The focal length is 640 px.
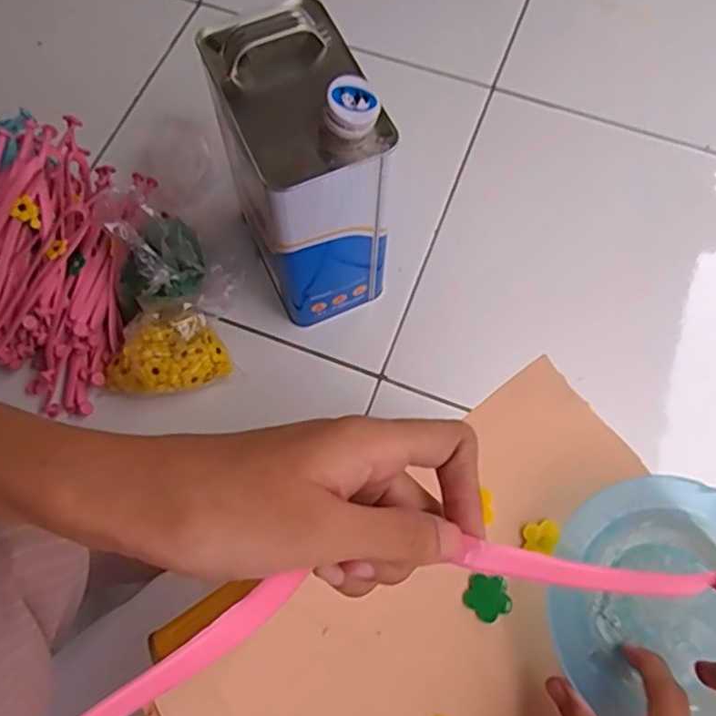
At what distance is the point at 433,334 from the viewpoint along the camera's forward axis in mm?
664

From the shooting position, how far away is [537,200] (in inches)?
28.08

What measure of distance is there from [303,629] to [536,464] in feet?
0.502

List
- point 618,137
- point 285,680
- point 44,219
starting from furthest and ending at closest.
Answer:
point 618,137 → point 44,219 → point 285,680

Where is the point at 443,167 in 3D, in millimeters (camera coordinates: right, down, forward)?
(96, -214, 710)

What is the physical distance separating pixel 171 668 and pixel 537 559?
0.119m

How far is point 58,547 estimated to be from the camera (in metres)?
0.261

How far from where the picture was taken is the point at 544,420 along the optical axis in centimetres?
36.9

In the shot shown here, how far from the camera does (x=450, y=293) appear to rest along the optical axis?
0.675 metres

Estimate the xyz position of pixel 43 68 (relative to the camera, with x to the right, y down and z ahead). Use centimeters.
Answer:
(-39.6, -36.4, 78.3)

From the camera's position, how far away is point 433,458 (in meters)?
0.218

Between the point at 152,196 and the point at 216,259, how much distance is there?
12.7 cm

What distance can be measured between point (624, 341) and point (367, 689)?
46.3 centimetres

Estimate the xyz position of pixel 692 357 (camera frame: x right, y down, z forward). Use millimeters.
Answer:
(334, -1, 643)

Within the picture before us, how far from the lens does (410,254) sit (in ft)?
2.230

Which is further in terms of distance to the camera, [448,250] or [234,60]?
[448,250]

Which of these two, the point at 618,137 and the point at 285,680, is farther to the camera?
the point at 618,137

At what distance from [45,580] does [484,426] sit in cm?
22.9

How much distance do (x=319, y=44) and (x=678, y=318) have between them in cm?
44.6

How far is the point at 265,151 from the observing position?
45.1cm

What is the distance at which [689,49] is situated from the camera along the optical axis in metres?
0.764

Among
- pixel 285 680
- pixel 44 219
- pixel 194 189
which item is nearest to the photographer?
pixel 285 680

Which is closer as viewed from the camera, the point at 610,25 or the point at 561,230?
the point at 561,230
